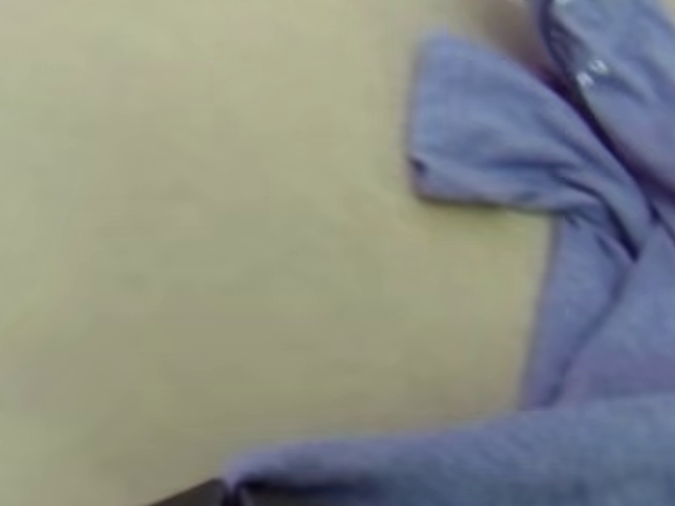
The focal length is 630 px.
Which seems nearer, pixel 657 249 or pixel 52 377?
pixel 52 377

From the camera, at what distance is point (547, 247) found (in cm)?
25.7

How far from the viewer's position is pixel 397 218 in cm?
25.0

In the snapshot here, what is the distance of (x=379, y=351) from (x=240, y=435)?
57 millimetres

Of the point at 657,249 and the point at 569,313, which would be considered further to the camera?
the point at 657,249

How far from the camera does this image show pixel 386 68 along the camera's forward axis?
306mm

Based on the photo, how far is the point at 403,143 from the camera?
0.276 m

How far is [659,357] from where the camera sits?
0.230 m

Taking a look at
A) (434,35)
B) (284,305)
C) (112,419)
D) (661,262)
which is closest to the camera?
(112,419)

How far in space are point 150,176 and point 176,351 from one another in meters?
0.076

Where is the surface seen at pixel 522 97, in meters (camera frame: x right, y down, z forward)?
(0.091, -0.076, 0.291)

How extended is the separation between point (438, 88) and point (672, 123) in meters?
0.122

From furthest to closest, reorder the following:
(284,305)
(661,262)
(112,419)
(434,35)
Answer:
1. (434,35)
2. (661,262)
3. (284,305)
4. (112,419)

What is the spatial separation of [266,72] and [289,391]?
0.156 metres

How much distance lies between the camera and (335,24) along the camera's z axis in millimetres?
321

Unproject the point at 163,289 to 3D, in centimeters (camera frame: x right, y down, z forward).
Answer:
(-5.9, 1.2, 20.8)

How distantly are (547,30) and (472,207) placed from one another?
116 millimetres

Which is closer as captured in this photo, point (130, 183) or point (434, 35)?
point (130, 183)

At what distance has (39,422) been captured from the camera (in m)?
0.172

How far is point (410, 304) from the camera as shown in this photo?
0.746 ft

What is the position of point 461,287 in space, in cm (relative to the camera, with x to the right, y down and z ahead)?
(4.8, 1.2, 23.8)

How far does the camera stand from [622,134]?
0.285 meters

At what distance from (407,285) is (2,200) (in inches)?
6.13
